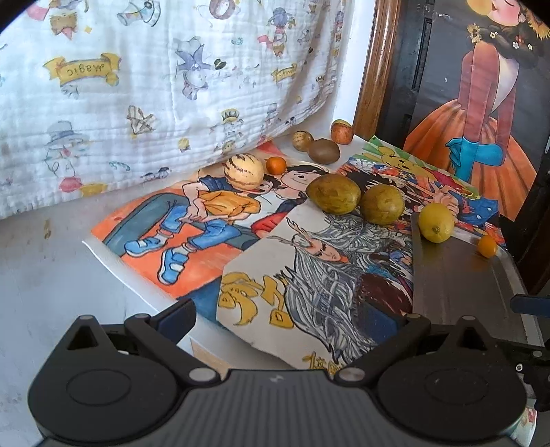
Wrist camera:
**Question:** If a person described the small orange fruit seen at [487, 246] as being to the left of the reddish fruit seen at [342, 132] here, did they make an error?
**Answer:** yes

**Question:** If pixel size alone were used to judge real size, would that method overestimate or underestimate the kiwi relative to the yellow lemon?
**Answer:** underestimate

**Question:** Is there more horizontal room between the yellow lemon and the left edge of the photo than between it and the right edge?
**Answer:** yes

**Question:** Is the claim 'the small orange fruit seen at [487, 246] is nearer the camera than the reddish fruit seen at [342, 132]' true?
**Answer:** yes

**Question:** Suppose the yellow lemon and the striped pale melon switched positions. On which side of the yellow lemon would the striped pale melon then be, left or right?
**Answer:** right

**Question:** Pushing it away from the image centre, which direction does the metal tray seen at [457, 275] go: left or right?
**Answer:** right

